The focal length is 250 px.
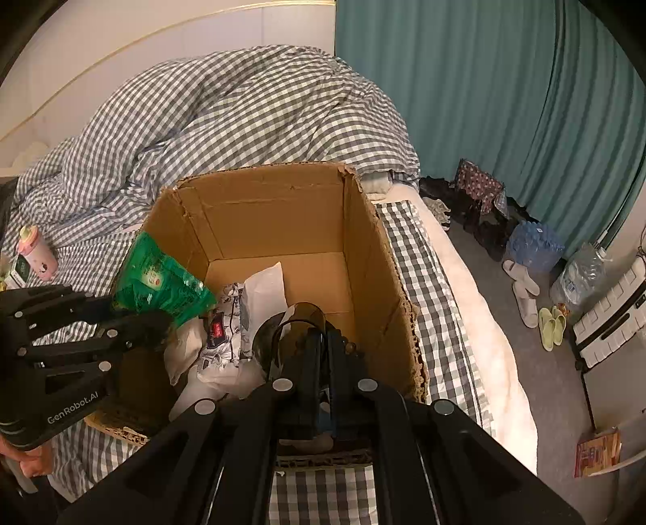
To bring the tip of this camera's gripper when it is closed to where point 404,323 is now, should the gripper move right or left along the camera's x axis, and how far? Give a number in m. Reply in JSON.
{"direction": "right", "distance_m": 0.045}

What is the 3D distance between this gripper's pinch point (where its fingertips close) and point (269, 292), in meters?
0.109

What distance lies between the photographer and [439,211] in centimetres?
134.9

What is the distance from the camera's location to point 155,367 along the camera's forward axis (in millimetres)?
192

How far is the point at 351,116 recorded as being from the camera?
0.376 metres

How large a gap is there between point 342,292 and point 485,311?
20.2 cm

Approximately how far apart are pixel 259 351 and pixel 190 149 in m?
0.382

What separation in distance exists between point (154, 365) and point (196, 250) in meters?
0.173

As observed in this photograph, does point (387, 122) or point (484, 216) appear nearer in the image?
point (387, 122)

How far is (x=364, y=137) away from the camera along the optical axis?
1.264 ft

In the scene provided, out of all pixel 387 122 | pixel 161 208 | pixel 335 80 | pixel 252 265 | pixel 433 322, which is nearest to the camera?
pixel 161 208

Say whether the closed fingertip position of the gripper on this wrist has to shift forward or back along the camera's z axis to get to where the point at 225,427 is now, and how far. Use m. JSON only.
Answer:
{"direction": "back", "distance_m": 0.066}

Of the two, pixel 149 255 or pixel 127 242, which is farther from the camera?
pixel 127 242

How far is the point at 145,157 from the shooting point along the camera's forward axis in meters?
0.346

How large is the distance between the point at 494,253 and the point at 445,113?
88.9cm

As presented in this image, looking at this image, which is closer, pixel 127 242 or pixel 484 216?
pixel 127 242

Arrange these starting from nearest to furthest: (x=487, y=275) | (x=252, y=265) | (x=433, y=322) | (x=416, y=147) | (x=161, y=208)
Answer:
(x=161, y=208) → (x=433, y=322) → (x=252, y=265) → (x=487, y=275) → (x=416, y=147)

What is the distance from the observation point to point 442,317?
281mm

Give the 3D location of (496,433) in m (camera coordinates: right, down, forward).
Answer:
(0.185, 0.173, 0.174)

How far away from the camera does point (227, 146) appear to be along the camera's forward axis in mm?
350

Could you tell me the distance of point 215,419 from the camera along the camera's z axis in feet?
0.201

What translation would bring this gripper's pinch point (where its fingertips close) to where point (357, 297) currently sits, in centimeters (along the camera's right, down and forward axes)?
(3.7, -0.6, 15.1)

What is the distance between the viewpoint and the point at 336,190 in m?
0.278

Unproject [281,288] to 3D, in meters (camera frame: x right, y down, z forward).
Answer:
(-0.039, 0.017, 0.228)

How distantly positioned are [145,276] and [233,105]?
37.3cm

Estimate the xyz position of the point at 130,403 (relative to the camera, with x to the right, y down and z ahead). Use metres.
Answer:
(-0.162, 0.111, 0.139)

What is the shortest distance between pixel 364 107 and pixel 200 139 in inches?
12.16
